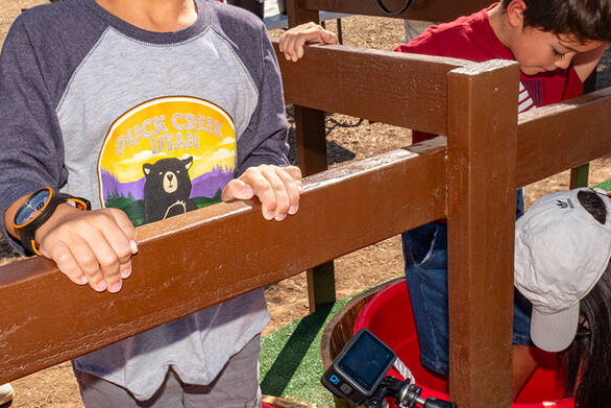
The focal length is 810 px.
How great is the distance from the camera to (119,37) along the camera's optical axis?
147cm

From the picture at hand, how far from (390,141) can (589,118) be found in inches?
201

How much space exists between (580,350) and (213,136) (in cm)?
88

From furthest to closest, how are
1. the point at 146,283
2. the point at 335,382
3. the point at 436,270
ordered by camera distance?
the point at 436,270
the point at 335,382
the point at 146,283

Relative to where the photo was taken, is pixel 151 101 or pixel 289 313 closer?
pixel 151 101

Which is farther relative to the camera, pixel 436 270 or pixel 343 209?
pixel 436 270

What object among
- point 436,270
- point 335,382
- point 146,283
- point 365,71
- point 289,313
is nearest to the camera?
point 146,283

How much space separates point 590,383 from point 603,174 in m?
4.30

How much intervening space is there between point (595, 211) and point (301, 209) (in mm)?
704

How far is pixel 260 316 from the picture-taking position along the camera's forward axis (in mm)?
1693

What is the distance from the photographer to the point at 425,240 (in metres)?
2.41

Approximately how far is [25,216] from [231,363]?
2.27 ft

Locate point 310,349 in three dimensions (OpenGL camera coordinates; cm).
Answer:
(2, -64, -359)

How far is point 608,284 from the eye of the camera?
154 cm

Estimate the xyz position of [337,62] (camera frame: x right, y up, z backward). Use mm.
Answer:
(70, 307, -1765)

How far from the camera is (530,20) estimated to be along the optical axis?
2179 millimetres

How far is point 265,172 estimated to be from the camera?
1112 millimetres

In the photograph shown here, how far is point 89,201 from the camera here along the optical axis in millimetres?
1477

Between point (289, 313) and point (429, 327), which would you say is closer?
point (429, 327)

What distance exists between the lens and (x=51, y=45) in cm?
143

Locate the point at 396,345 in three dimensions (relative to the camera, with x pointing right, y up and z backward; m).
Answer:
(0.33, -0.52, -2.92)

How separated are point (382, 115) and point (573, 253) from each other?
0.47 metres

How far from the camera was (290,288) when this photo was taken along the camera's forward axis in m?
4.35
